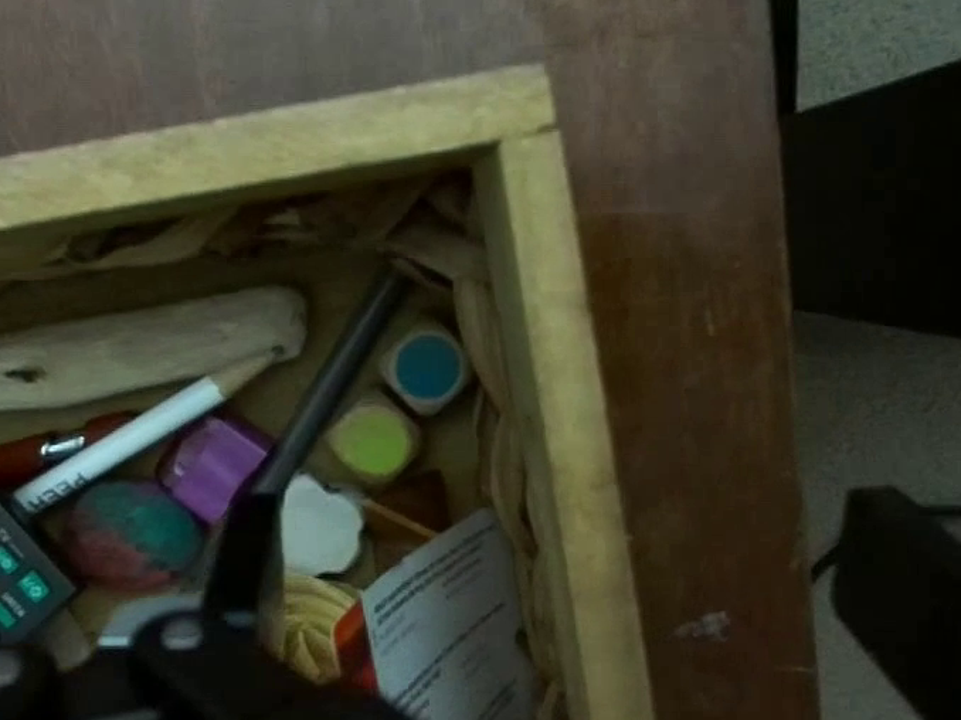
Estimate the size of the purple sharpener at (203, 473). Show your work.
Real size ≈ 2.6 cm
Edges: (183, 503), (238, 424)
Size in the image = √((238 − 183)² + (503 − 424)²) = 96 px
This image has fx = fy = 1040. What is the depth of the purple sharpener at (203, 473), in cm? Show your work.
Depth = focal length × real size ÷ size in the image = 1040 × 2.6 ÷ 96 = 28.2 cm
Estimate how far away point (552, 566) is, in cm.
19.1
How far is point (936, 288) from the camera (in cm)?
38.2
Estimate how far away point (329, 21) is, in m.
0.274
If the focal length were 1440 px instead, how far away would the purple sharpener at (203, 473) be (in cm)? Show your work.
Depth = focal length × real size ÷ size in the image = 1440 × 2.6 ÷ 96 = 39.0 cm
